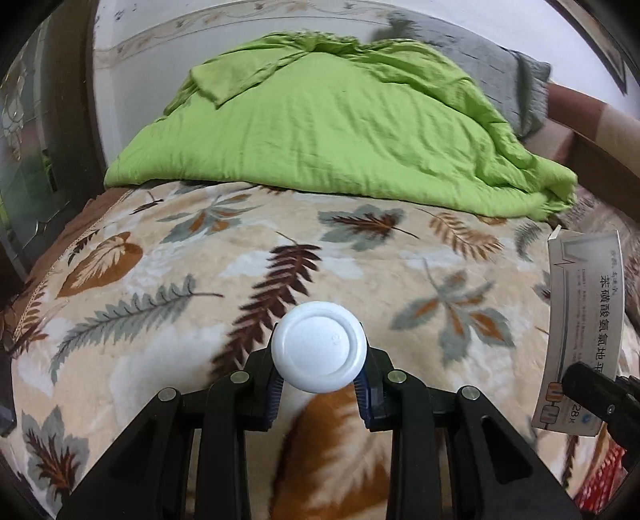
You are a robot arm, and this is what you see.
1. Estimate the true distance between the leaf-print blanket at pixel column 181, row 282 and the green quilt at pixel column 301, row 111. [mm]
405 millimetres or so.
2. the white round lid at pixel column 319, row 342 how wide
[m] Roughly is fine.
Best guess: 0.03 metres.
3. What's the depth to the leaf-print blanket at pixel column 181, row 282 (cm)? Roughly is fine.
25 centimetres.
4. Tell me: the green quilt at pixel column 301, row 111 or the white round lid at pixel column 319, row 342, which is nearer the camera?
The white round lid is in front.
